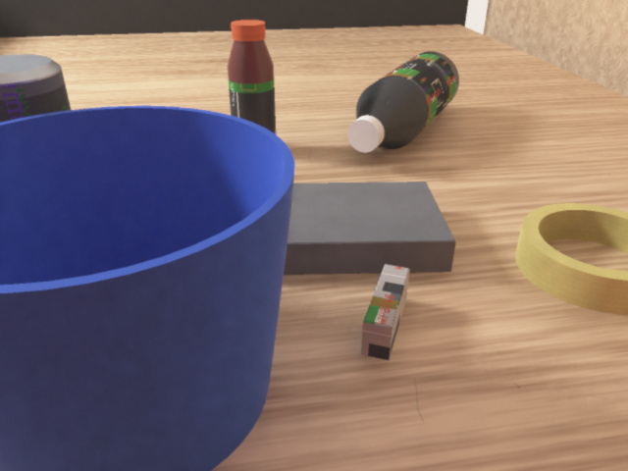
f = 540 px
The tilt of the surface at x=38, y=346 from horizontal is 83 degrees.
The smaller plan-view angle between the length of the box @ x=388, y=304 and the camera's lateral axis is 72 degrees.
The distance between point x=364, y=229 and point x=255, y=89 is 20 centimetres.
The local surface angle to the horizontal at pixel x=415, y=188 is 0 degrees.
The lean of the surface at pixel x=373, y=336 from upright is 0 degrees.
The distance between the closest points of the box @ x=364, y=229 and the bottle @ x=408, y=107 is 7 centimetres.
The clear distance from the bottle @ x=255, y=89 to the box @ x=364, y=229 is 11 centimetres.
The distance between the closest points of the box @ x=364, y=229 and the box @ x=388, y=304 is 2 centimetres.
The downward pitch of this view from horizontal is 31 degrees.
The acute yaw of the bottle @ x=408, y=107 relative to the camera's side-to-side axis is 63 degrees.
